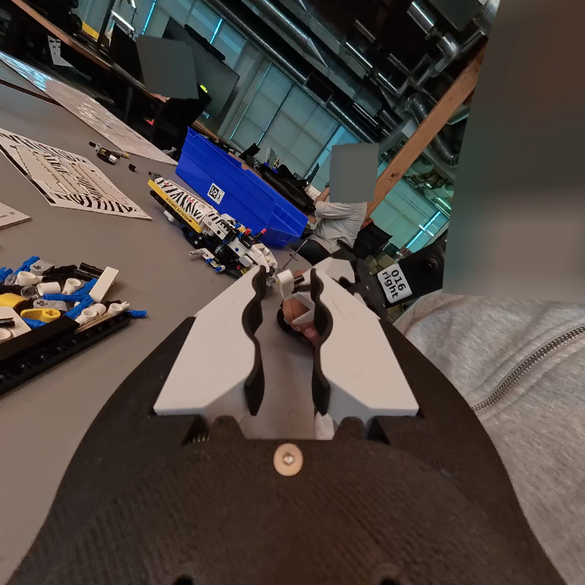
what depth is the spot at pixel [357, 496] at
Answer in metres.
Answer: 0.045 metres or so.
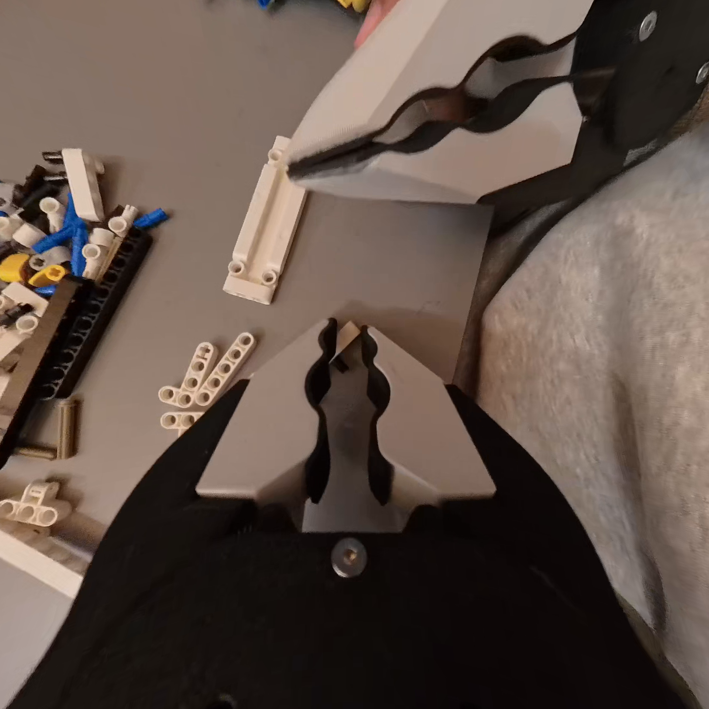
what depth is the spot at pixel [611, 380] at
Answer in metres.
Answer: 0.128 metres or so.
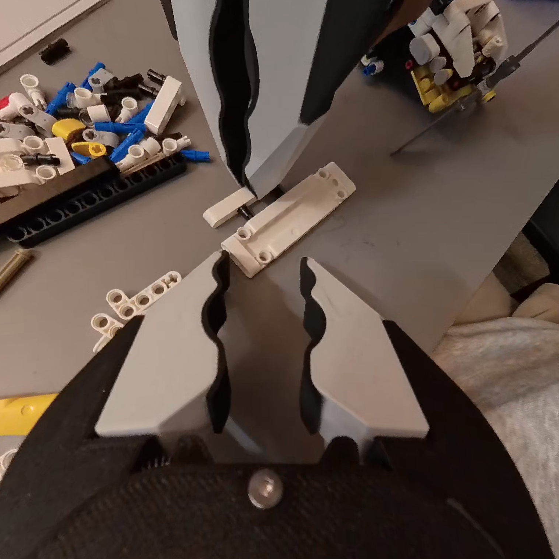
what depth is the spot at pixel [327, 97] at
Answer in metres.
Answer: 0.092 metres or so.
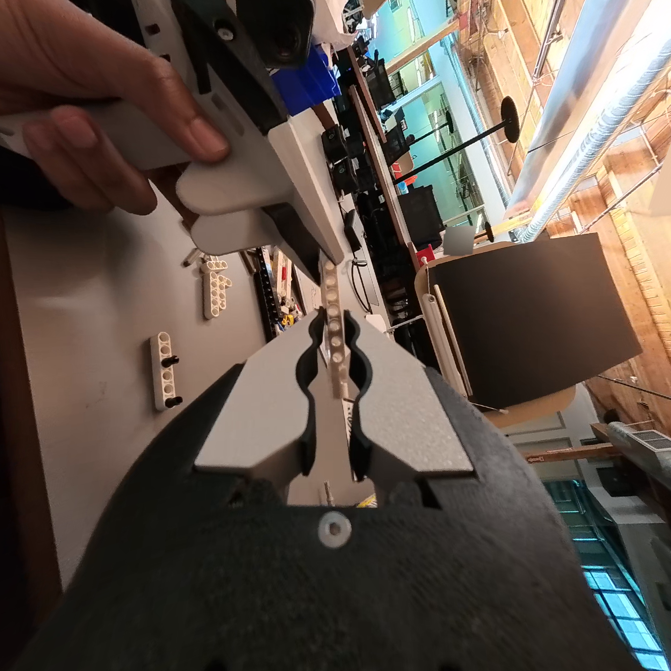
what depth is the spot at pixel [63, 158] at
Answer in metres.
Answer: 0.122 metres or so.
